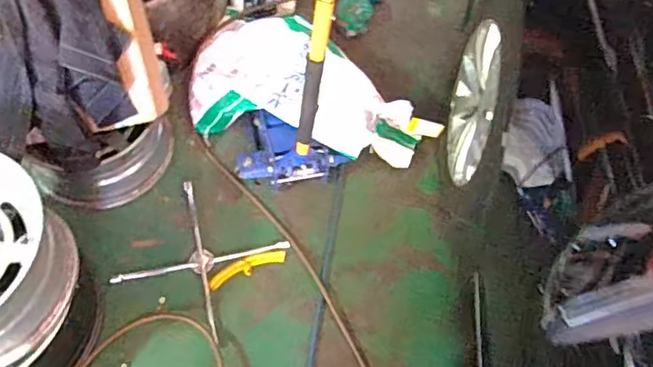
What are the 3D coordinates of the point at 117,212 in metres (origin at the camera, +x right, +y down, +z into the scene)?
(-0.603, 0.082, 1.621)

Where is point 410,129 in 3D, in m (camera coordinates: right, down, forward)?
(0.266, -0.169, 1.781)

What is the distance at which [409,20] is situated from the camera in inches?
83.99

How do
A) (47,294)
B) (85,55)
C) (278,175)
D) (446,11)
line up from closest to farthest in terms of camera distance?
1. (47,294)
2. (85,55)
3. (278,175)
4. (446,11)

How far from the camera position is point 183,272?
1.562 metres

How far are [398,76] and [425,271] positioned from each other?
3.026 ft

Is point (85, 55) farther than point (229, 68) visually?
No

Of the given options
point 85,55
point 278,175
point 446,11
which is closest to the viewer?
point 85,55

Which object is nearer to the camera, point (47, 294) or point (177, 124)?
point (47, 294)

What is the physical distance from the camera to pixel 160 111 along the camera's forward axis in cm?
151.1

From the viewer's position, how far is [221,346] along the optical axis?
1455mm

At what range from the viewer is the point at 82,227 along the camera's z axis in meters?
1.567

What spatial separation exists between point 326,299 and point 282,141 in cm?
47.3

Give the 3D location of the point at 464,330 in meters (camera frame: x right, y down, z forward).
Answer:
(0.374, 0.398, 1.528)

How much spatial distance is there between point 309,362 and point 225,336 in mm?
230

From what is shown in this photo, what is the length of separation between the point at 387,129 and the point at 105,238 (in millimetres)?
911

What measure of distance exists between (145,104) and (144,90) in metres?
0.035

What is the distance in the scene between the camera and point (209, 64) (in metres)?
1.724

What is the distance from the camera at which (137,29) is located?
140.1 centimetres

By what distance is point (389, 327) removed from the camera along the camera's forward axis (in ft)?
5.028

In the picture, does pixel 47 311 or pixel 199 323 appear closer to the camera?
pixel 47 311

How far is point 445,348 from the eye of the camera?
1.517 metres

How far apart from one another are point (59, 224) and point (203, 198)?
1.454 ft
